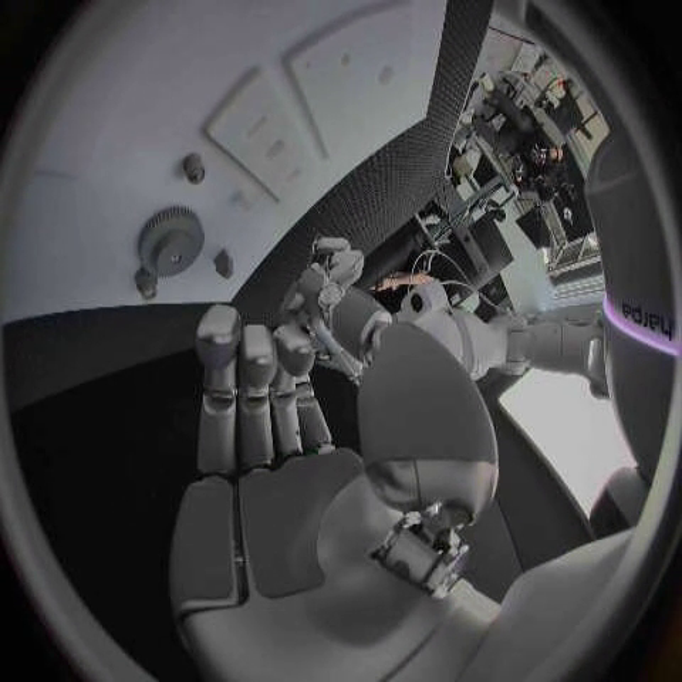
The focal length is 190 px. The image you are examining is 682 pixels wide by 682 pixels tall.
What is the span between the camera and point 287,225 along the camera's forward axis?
0.242 m

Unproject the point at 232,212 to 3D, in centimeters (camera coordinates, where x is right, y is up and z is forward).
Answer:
(-10.3, 10.3, 15.9)

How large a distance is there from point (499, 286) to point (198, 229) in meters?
3.067

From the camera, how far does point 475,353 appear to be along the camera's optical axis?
25.0cm

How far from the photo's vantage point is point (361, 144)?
18.3cm

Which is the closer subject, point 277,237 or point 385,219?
point 277,237

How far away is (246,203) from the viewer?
163 millimetres

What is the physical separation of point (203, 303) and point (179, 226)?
154 mm

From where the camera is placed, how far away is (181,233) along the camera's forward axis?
0.117 metres

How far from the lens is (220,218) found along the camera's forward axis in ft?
0.506

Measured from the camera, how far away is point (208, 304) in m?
0.256

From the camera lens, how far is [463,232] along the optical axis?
96.3 centimetres

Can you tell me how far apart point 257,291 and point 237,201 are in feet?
0.670

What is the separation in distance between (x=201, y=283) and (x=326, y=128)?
203 millimetres

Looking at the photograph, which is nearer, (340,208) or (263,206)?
(263,206)

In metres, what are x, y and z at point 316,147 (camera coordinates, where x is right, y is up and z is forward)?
(-0.019, 0.153, 0.152)

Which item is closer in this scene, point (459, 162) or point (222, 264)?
point (222, 264)

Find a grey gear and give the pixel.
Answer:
(169, 237)
